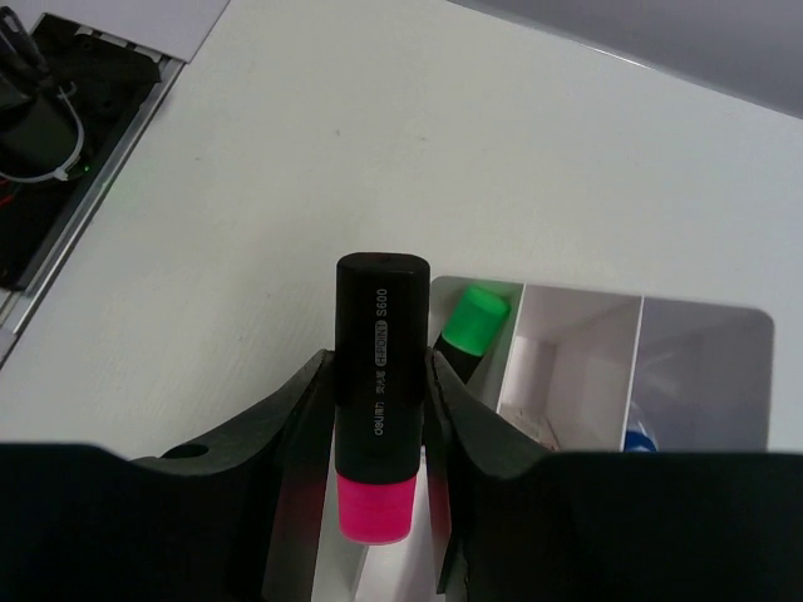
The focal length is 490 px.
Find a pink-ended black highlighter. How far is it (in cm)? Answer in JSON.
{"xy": [383, 287], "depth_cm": 12.8}
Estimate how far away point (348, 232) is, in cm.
35.0
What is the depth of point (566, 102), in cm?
39.0
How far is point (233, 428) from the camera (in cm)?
8.8
